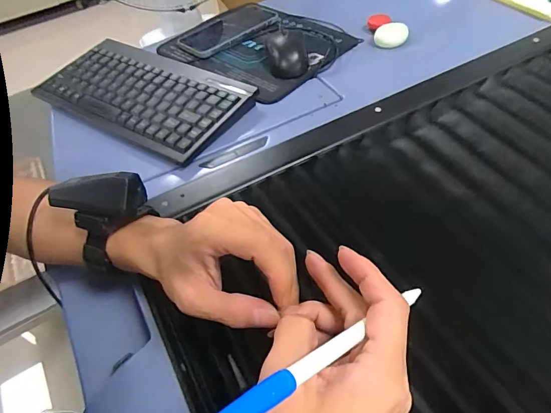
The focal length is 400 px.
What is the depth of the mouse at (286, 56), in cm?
56.6
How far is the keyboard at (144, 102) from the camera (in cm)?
52.9
